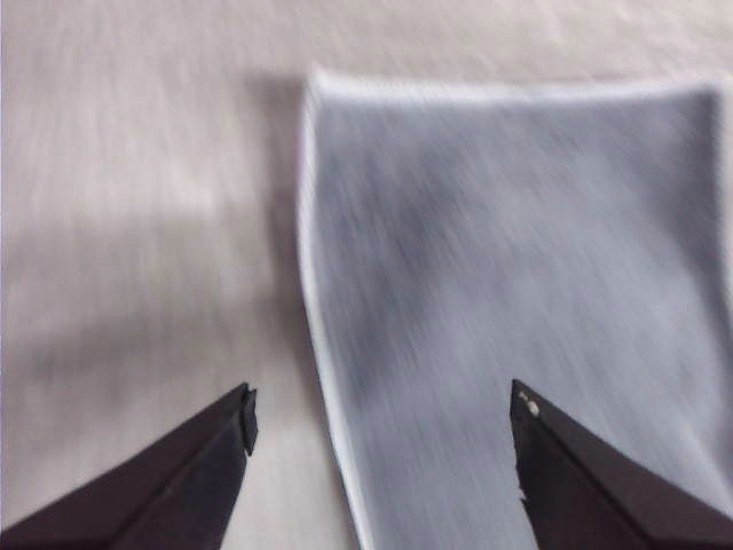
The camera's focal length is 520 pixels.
Between point (x=537, y=37) and point (x=236, y=383), how far is it? Give it in m. Just the number. 0.199
What is the direct line distance between point (x=444, y=47) and point (x=282, y=425)? Give it in m. Just the number. 0.159
Measured from the camera, is point (x=282, y=425) farther than point (x=537, y=37)? No.
What depth does the camera see point (x=444, y=47) at? Give it in m. Just the number. 0.213
What is the distance between the camera and point (x=236, y=383)? Give it in m. Just the number. 0.155
Checking: how far is point (x=368, y=256) from my camera right now? Give it in m. Just the number. 0.182
I'd like the distance from the camera to point (x=154, y=221). Give it in m. Just the number. 0.153
Straight-line distance, point (x=368, y=256) to point (x=154, y=221)? Give it in m. Just the number. 0.069
